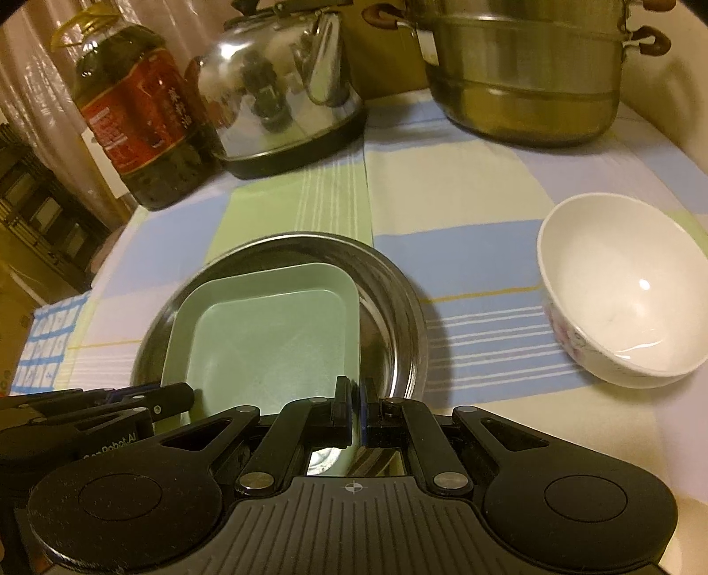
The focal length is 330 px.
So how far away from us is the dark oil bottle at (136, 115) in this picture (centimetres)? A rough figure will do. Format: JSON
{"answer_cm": 31}
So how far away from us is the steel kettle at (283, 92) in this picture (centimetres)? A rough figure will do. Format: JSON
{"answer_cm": 31}
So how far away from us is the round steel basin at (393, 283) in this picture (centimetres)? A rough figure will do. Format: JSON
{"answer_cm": 20}
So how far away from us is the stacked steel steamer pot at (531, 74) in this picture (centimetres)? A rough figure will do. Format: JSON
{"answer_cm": 22}
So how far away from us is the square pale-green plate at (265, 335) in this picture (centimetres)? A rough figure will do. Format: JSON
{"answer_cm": 19}
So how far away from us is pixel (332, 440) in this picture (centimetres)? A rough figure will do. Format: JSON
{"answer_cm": 9}
